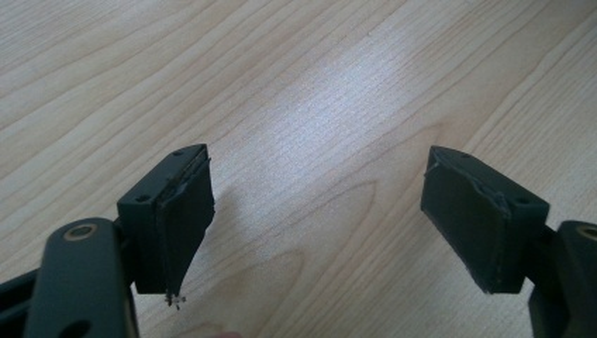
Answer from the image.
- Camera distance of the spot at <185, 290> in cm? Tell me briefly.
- 10.8 centimeters, roughly.
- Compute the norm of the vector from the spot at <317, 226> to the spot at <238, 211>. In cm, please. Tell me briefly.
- Around 3.1 centimeters, point to point.
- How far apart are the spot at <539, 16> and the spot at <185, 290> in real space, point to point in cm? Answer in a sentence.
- The distance is about 20.7 centimeters.
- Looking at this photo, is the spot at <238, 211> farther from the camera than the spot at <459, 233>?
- yes
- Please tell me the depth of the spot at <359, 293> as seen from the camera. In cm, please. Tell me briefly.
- About 11.0 centimeters from the camera.
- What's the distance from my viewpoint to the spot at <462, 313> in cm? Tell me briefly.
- Around 10.9 centimeters.
